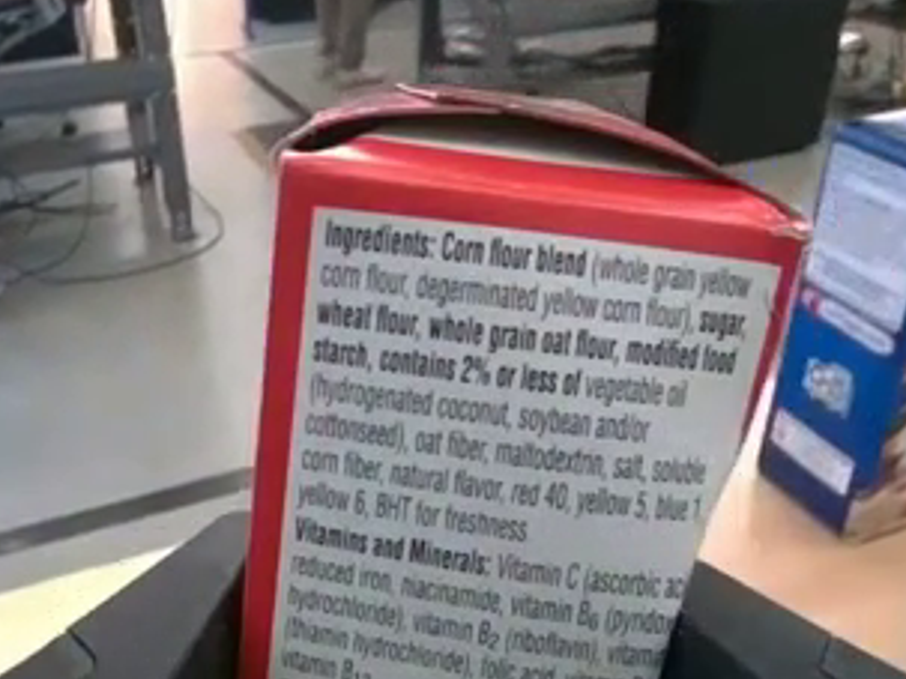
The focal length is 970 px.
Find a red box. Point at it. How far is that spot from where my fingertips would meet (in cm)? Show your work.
Where the fingertips would meet: pixel (430, 560), depth ≈ 11.0 cm
Red box: pixel (500, 504), depth ≈ 7.8 cm
Ahead = object depth − fingertip depth = 7.8 − 11.0 = -3.2 cm
Right of the fingertips ≈ 0.3 cm
Down from the fingertips ≈ -1.0 cm
Straight-line distance = √(ahead² + right² + down²) = √((-3.2)² + 0.3² + (-1.0)²) = 3.4 cm
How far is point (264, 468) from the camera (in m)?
0.079
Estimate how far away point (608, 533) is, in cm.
7.8
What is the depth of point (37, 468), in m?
2.091
